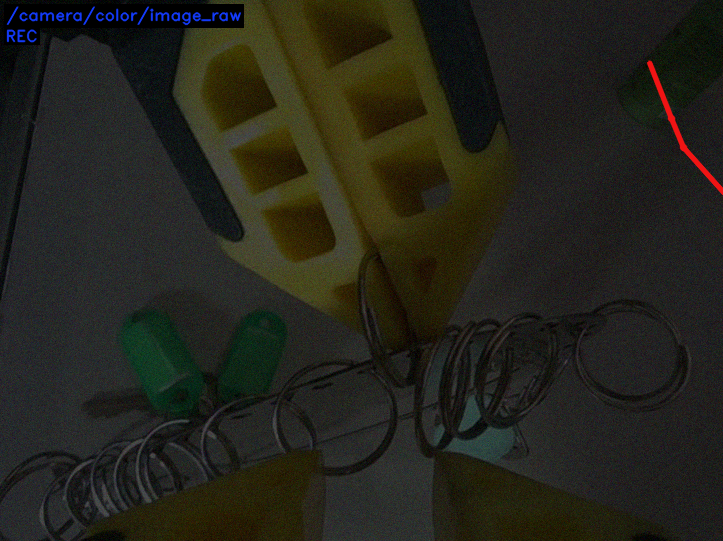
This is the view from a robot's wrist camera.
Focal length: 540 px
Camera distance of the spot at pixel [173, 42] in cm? 8.1 cm
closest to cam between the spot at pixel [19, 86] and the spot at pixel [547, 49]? the spot at pixel [19, 86]
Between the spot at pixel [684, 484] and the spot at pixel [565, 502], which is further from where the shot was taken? the spot at pixel [684, 484]
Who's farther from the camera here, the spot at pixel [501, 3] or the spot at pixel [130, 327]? the spot at pixel [501, 3]
